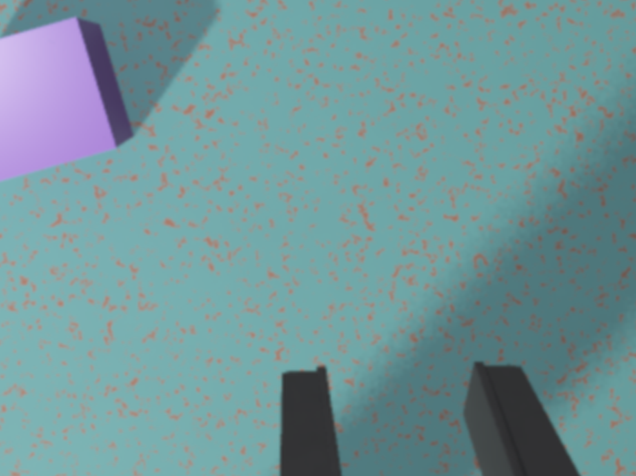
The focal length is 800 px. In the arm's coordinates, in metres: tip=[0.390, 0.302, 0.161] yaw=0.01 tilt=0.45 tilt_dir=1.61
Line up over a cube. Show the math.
Cube: pixel (40, 99)
Going straight down, the gripper lands at: (292, 168)
Offset right in the picture ≈ -0.090 m
Offset up in the picture ≈ 0.032 m
Picture right, in the arm's axes = (cos(yaw), sin(yaw)) = (cos(0.01), sin(0.01)) = (1.000, 0.010)
Picture up, in the arm's axes = (-sin(yaw), cos(yaw)) = (-0.010, 1.000)
Move = offset right × picture right + offset up × picture up = -0.090 × (1.000, 0.010) + 0.032 × (-0.010, 1.000) = (-0.090, 0.031) m
Target = tip + move = (0.390, 0.302) + (-0.090, 0.031) = (0.300, 0.333) m
Distance to move = √((-0.090)² + 0.031²) = 0.095 m
Lined up before the move (within 0.02 m)? 0.095 ≥ 0.02, so no
